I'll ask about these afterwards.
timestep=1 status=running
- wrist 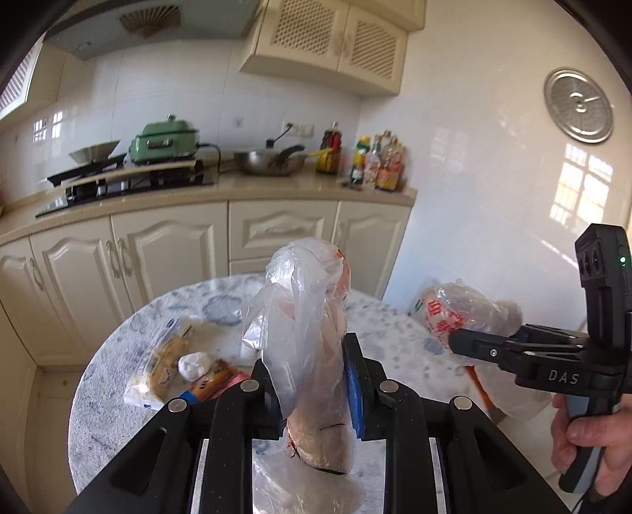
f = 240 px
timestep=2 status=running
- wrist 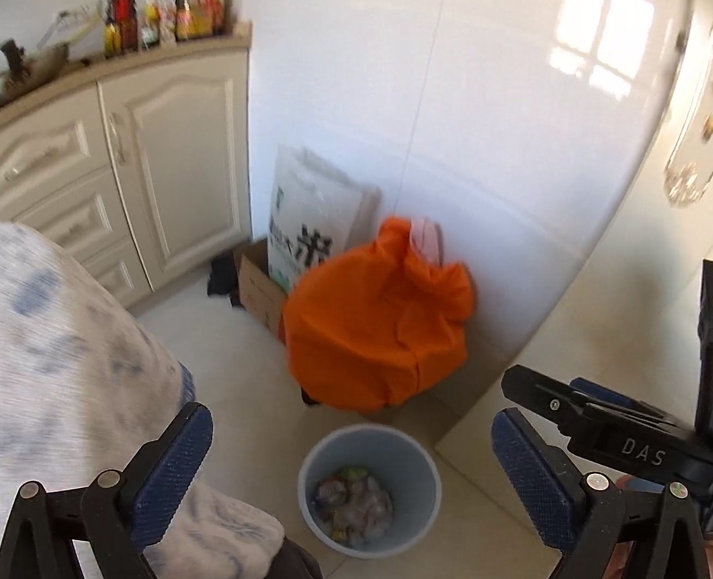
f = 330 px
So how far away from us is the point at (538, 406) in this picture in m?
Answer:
~0.128 metres
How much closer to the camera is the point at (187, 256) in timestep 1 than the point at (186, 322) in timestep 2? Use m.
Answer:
0.233 metres
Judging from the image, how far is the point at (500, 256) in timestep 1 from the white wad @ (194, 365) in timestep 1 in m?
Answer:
~0.930 metres
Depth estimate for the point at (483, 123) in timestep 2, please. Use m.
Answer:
~0.480 metres
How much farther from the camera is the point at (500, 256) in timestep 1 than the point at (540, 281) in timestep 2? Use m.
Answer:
0.157 metres
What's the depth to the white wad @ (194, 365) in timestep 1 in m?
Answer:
~0.261 metres
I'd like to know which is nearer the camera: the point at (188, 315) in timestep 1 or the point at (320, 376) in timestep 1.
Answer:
The point at (320, 376) in timestep 1
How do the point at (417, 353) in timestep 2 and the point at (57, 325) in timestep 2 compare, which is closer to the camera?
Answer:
The point at (57, 325) in timestep 2
